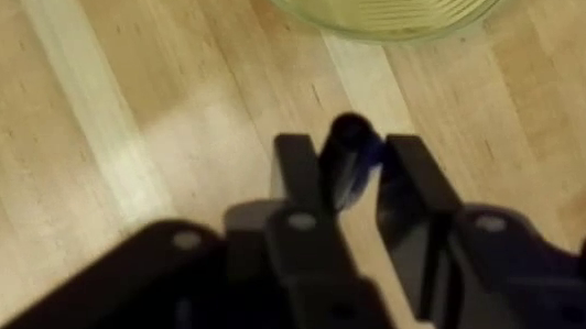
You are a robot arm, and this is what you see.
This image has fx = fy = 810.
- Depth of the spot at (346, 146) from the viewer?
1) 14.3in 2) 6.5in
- 2)
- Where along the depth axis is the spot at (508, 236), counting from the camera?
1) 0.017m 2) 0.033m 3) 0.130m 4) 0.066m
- 3)
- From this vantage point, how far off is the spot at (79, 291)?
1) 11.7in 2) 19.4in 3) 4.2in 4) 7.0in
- 3)
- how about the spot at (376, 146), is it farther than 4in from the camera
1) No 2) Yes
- 2)
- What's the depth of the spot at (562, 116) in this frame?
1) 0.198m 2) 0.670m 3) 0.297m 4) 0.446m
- 4)
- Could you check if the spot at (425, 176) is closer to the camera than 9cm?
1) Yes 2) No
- 2)
